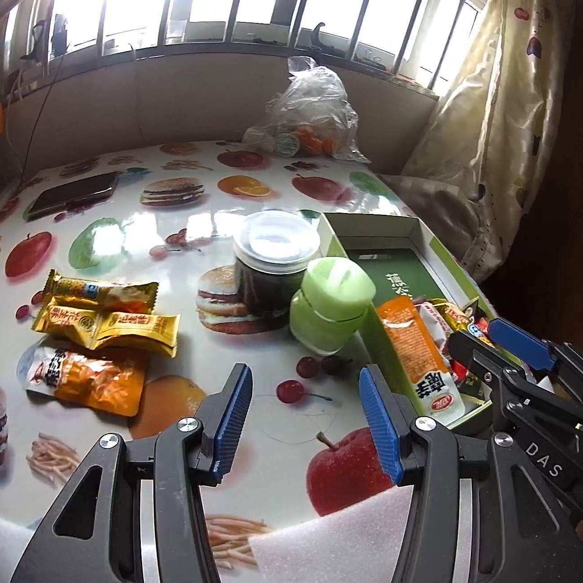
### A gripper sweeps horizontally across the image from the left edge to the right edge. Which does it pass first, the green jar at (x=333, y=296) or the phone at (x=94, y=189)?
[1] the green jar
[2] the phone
2

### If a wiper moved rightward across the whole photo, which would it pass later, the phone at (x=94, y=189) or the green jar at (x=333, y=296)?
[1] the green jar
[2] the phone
1

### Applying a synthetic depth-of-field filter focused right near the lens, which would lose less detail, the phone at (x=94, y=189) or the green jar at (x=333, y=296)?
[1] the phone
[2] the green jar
2

